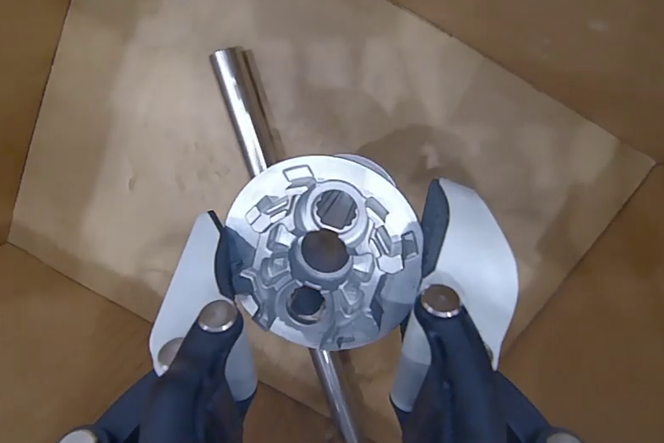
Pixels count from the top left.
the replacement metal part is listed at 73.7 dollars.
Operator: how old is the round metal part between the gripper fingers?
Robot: can't tell its age from the photo.
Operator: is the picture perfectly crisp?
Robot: no, it looks a bit soft and smeared in places.
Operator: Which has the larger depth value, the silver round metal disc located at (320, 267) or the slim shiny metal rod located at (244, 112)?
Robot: The slim shiny metal rod.
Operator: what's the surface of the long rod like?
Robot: smooth and shiny
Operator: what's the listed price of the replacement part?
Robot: 73.7 dollars
